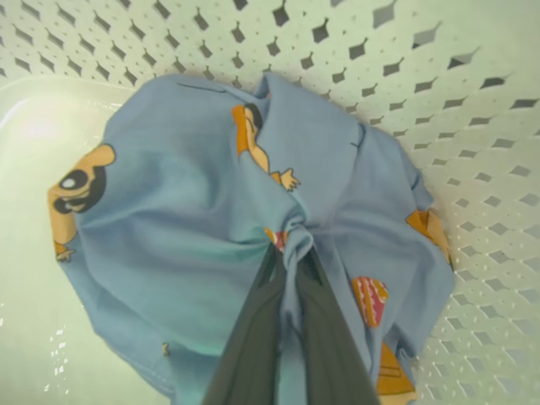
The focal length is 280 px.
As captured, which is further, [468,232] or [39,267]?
[39,267]

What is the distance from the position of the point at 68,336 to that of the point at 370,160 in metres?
0.19

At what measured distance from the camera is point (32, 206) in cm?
15.7

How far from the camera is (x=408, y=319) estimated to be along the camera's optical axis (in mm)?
121

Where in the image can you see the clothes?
(176, 214)

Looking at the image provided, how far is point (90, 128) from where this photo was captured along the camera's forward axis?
14.8 centimetres

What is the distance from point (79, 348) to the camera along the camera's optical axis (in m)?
0.16

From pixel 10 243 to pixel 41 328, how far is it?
50mm

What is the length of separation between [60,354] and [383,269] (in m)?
0.18

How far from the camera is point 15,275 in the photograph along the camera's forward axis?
16.0cm

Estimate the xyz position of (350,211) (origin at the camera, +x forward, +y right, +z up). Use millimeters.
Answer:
(109, 33, -4)

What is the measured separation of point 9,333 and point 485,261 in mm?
245

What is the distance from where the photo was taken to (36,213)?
0.517 ft

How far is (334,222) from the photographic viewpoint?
0.357 ft

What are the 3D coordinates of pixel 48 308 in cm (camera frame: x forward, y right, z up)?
(16.2, -12.3, -5.9)

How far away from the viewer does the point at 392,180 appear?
0.11 m

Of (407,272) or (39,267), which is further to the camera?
(39,267)
